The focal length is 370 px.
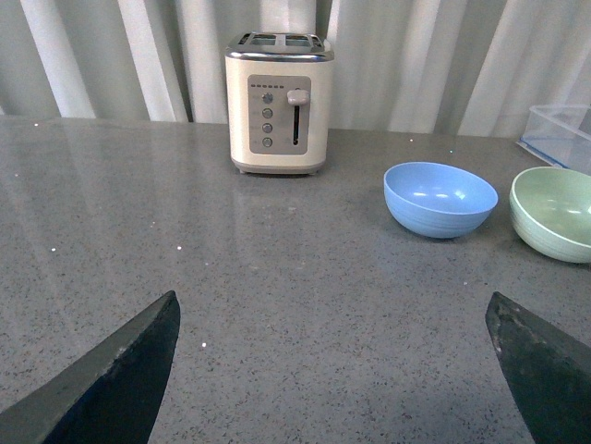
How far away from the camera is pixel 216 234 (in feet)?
1.451

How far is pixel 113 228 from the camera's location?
17.45 inches

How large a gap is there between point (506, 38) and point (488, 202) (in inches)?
17.01

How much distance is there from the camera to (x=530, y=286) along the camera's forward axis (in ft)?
1.265

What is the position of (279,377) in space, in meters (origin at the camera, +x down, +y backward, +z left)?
(0.115, -0.282, 0.012)

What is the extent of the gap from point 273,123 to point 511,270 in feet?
1.154

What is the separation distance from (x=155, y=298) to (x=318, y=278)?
0.160 meters

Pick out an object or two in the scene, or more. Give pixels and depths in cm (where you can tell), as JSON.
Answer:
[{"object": "clear plastic box", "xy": [561, 133]}, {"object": "green bowl", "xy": [556, 213], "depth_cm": 48.6}, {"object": "cream toaster", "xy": [277, 102], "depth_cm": 50.4}, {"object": "blue bowl", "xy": [440, 199], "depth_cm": 50.4}]

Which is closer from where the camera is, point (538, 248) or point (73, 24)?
point (538, 248)

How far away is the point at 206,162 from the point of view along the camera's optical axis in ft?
2.044

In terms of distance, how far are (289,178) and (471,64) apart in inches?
18.35

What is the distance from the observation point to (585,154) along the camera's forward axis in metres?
0.601

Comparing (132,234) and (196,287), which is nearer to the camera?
(196,287)

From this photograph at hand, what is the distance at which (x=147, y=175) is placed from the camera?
1.884 ft

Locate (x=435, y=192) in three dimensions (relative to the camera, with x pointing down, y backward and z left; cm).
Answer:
(-4.8, -51.0, -19.4)

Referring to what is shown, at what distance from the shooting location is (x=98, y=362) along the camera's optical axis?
0.071 m

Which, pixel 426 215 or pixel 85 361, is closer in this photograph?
pixel 85 361

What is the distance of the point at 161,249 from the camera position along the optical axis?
41.3 cm
